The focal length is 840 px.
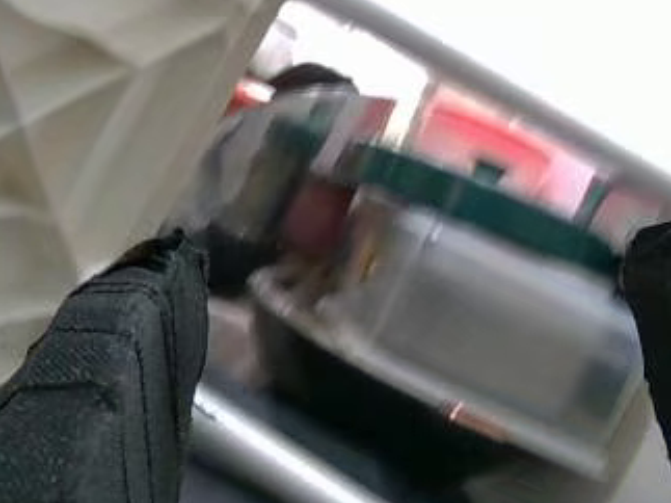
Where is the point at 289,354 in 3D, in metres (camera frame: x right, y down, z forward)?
(-0.049, 0.106, 0.893)

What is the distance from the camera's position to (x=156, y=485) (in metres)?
0.083

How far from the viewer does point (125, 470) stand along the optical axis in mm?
73

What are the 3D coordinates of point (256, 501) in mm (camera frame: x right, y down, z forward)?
(-55, 173, 603)

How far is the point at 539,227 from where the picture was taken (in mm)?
840

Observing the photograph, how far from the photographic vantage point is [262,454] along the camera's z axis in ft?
2.072

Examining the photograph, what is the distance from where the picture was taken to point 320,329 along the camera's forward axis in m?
0.871

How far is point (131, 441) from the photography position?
0.244 feet

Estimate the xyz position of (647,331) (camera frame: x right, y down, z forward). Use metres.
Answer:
(0.036, 0.009, 0.097)

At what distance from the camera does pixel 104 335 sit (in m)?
0.076

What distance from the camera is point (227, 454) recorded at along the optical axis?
2.055 feet

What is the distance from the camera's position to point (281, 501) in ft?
2.035
